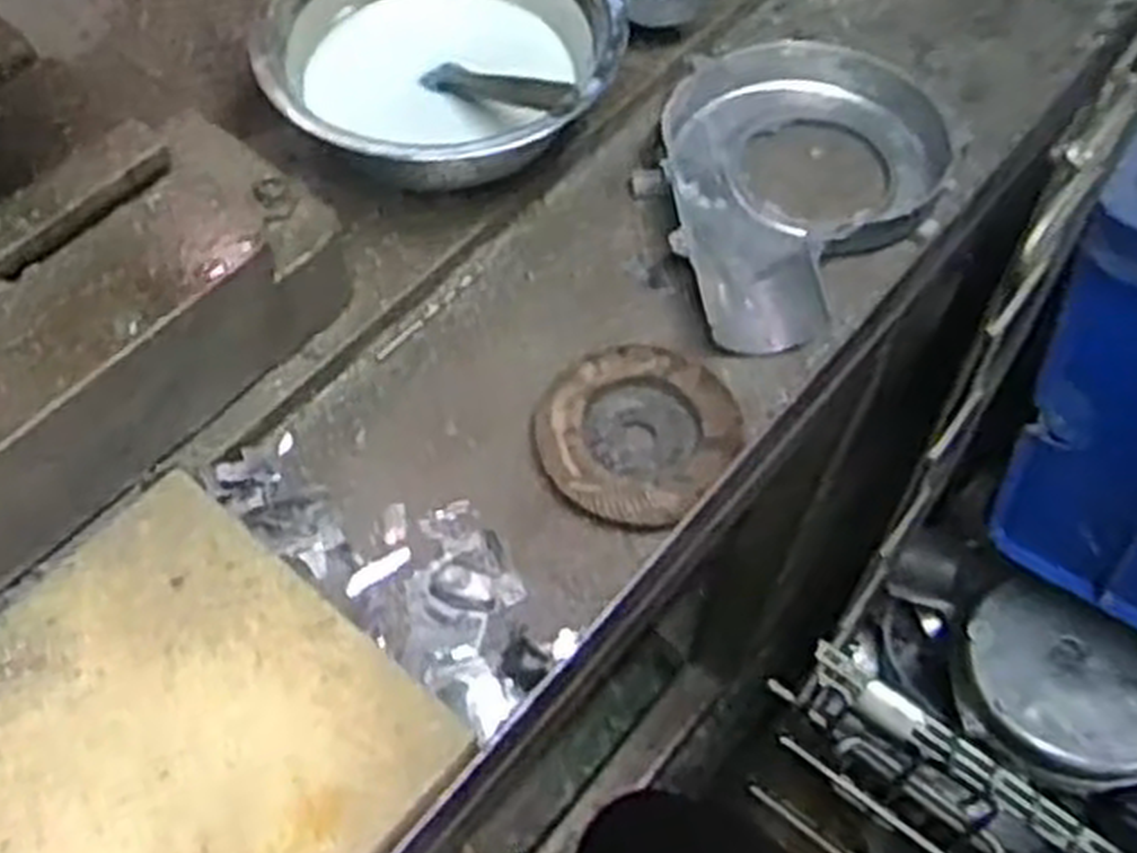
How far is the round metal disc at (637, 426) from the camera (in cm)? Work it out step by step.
Edges: (529, 434), (745, 434)
Real span: about 10.1 cm
Span in pixels = 745 - 529 = 216 px
Focal length: about 1200 px
Depth = focal length * real span / span in pixels = 1200 * 10.1 / 216 = 56.1 cm
